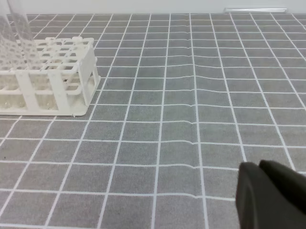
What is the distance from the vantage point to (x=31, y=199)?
28.5 cm

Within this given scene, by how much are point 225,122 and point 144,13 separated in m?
0.47

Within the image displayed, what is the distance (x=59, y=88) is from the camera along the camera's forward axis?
0.36m

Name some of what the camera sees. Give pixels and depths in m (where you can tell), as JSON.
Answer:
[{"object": "thin clear strip", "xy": [256, 9]}, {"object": "holder", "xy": [47, 76], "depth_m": 0.356}]

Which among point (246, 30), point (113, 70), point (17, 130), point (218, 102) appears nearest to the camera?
point (17, 130)

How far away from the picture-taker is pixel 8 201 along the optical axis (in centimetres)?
28.3

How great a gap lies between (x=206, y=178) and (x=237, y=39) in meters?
0.39

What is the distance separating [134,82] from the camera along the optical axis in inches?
18.03

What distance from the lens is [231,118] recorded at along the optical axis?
1.236 feet

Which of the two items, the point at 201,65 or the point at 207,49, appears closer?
the point at 201,65

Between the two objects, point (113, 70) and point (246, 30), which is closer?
point (113, 70)

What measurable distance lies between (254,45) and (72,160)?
41.8 centimetres

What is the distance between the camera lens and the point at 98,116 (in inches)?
15.27

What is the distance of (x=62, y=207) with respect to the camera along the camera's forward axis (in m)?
0.28

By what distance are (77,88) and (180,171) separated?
18.0 cm

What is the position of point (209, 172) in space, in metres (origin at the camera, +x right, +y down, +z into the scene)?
(0.064, 0.052, 0.303)

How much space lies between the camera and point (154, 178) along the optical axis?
0.30 m

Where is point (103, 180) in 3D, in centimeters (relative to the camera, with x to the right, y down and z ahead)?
(-4.6, 6.0, 29.9)
